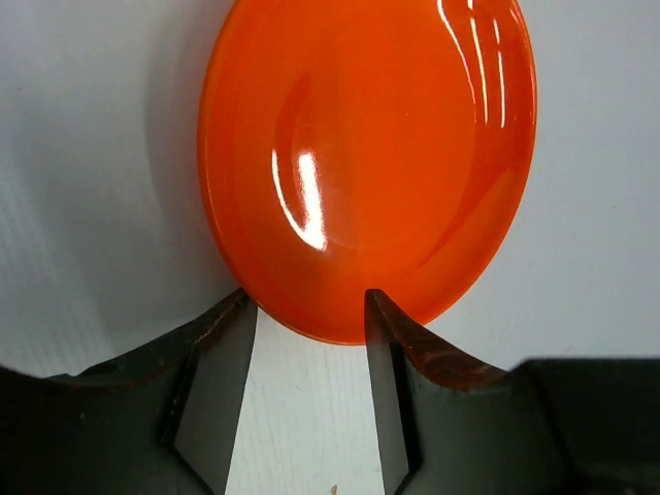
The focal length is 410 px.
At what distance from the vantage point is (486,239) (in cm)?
18.5

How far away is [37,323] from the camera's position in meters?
0.119

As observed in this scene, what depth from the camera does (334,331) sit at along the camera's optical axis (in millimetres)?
160

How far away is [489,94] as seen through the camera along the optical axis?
17.1 cm

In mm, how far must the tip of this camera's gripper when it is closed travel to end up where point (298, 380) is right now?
48

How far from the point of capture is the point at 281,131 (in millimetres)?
136

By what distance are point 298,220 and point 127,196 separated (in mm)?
57

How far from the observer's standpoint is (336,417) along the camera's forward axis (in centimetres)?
19.5

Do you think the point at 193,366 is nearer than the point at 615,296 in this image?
Yes

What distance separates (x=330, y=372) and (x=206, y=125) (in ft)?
0.394

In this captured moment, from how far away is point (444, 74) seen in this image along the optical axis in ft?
0.527

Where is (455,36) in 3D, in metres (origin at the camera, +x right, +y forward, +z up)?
(0.053, 0.159, 0.085)

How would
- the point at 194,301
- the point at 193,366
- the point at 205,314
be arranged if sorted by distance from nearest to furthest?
1. the point at 193,366
2. the point at 205,314
3. the point at 194,301

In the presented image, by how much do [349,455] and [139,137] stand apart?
7.01 inches

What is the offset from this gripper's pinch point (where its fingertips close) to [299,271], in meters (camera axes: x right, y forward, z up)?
(-0.003, 0.002, 0.009)

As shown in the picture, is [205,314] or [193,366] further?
[205,314]

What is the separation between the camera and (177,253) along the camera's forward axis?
135 mm

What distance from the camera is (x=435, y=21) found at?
153mm

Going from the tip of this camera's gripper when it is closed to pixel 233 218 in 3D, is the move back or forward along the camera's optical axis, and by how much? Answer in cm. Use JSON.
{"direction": "back", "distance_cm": 1.8}

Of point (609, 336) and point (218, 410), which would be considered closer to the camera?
point (218, 410)

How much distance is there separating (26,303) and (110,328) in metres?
0.025

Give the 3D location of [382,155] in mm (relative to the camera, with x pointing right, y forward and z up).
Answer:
(23, 158, 37)

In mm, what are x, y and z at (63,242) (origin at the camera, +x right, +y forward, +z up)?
(-76, 117, 2)

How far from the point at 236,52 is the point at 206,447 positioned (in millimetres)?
109

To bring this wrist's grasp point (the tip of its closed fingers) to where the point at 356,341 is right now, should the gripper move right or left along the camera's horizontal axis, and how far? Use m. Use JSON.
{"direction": "right", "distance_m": 0.019}

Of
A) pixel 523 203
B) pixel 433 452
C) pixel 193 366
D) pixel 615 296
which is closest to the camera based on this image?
pixel 433 452
